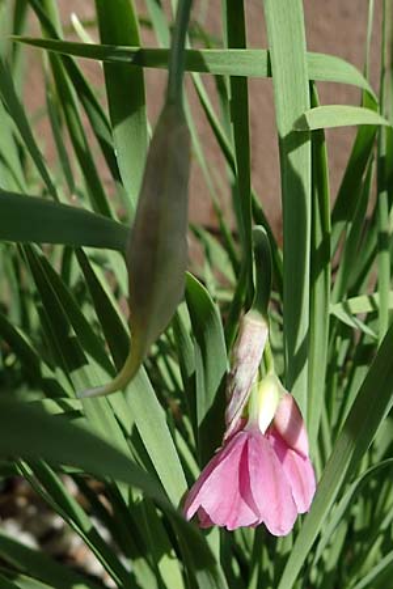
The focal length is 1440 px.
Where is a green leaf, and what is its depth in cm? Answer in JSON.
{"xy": [207, 60], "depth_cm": 37.6}
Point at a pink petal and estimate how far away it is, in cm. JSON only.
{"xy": [270, 487], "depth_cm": 36.8}
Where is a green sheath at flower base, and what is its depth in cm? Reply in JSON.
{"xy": [249, 334], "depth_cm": 36.9}
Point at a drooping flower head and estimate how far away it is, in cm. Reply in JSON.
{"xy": [258, 467], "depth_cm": 36.7}
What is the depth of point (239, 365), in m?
0.37
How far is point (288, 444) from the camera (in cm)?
37.9
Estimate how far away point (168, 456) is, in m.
0.41
